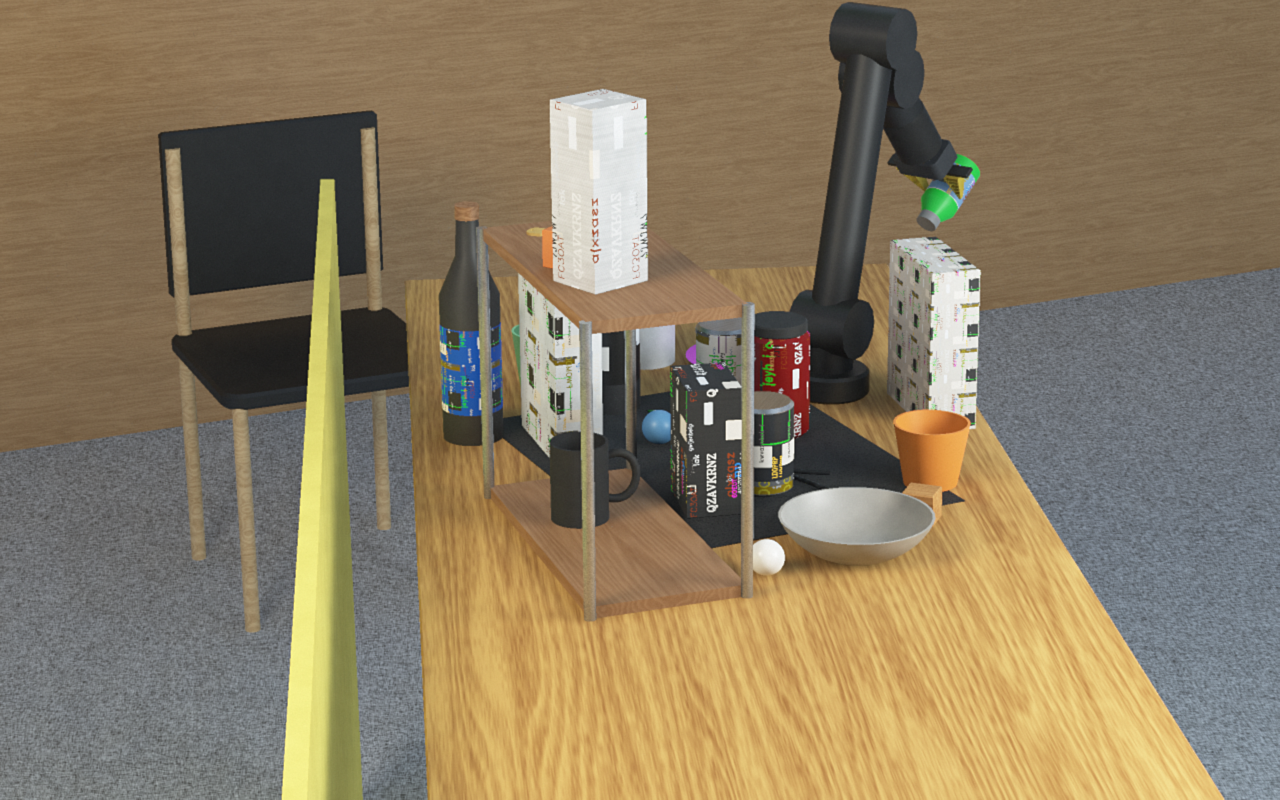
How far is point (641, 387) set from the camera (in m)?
3.681

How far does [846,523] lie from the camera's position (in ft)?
10.446

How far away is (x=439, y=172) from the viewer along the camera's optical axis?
6.228m

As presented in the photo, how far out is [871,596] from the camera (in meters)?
3.012

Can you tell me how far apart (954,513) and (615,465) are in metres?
0.430

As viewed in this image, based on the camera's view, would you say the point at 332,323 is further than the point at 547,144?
No

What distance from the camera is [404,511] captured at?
5661 mm

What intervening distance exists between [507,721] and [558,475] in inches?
19.14

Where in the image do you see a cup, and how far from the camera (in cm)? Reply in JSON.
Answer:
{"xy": [931, 446], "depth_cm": 327.3}

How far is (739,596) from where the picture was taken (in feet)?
9.875

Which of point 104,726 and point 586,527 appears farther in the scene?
point 104,726

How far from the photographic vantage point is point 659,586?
3005 millimetres

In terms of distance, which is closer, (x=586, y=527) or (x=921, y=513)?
(x=586, y=527)

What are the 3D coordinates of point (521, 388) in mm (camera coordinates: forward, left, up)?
(3520, 150, 15)

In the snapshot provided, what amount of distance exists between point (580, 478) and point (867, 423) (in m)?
0.534

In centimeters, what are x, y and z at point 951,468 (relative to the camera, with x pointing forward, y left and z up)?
(329.6, -36.9, -8.1)

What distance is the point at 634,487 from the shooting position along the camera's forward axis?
318.8cm

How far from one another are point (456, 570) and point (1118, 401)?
11.241ft
